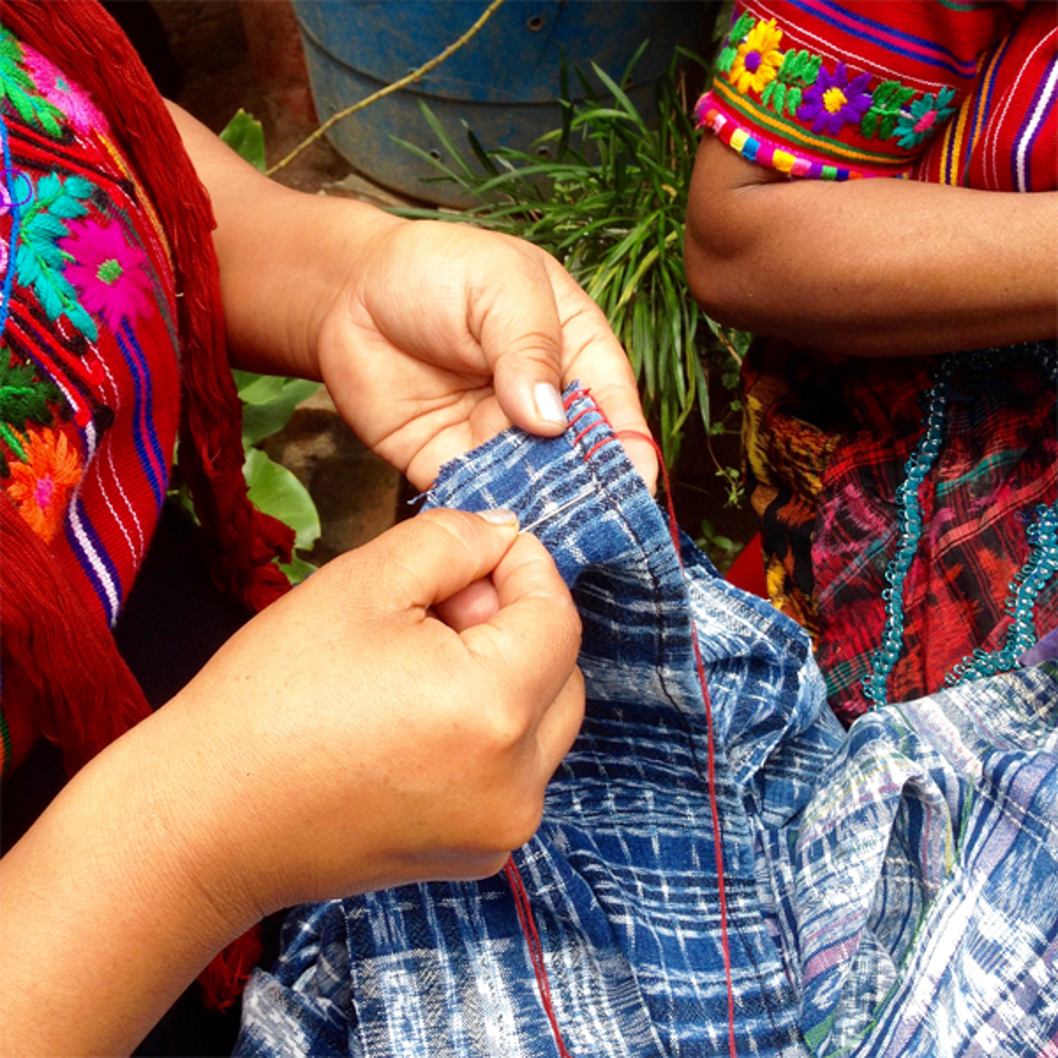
Between the grass-like plant at (616, 231) and the needle at (554, 514), the lens is nearest to the needle.
Between pixel (191, 401) and pixel (514, 582), the lens is nearest to pixel (514, 582).
The distance between the camera and pixel (789, 880) comes out to 343 mm.
The needle at (554, 514) and the grass-like plant at (616, 231) are 364 mm apart.
From where the picture was taken, pixel (648, 746) is about 356 mm away.
